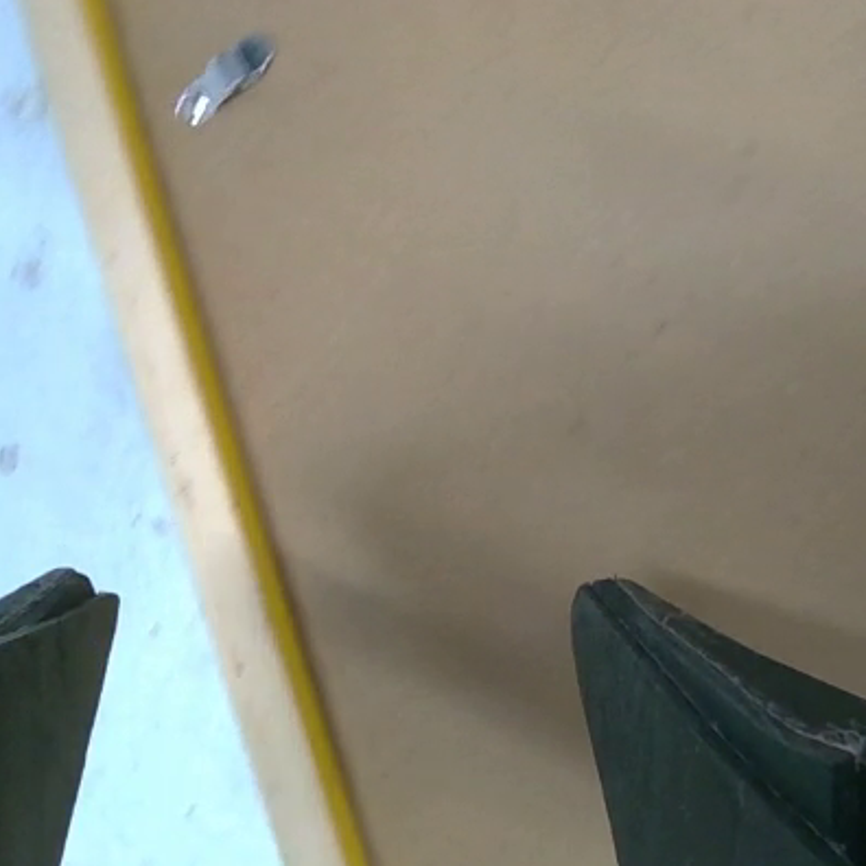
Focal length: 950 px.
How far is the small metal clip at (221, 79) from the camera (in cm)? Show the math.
Physical size ≈ 2.4 cm
Endpoints: (178, 113), (270, 42)
Apparent size = √((270 − 178)² + (113 − 42)²) = 116 px
Depth = focal length × physical size / apparent size = 950 × 2.4 / 116 = 19.7 cm
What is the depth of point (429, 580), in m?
0.186
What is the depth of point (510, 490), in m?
0.177
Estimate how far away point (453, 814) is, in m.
0.190
